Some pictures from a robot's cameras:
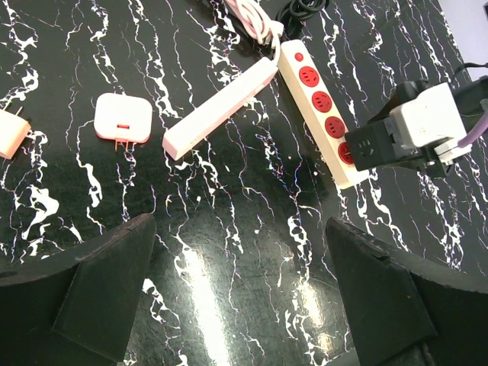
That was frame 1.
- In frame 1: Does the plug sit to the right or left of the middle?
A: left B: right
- A: left
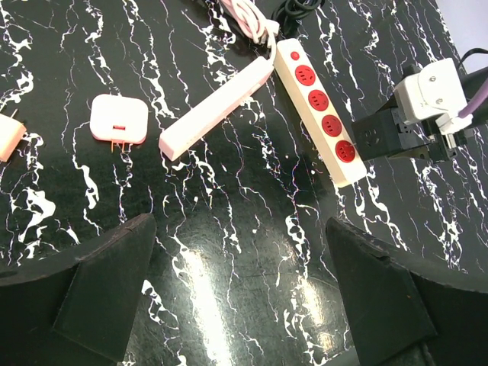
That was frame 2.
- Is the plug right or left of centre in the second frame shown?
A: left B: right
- A: left
